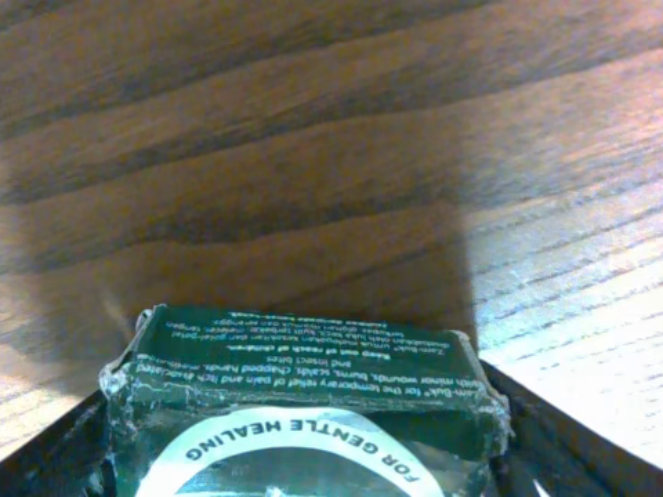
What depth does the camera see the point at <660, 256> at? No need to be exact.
Approx. 92mm.
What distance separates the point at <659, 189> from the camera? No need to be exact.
Approx. 87mm.
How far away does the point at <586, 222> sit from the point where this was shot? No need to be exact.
Approx. 88mm.
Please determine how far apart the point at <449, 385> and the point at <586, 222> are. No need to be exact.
Approx. 42mm.
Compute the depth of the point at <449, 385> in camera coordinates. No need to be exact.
Approx. 74mm.
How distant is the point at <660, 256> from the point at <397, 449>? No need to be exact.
Approx. 65mm.
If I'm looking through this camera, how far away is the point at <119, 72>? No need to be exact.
Approx. 72mm.
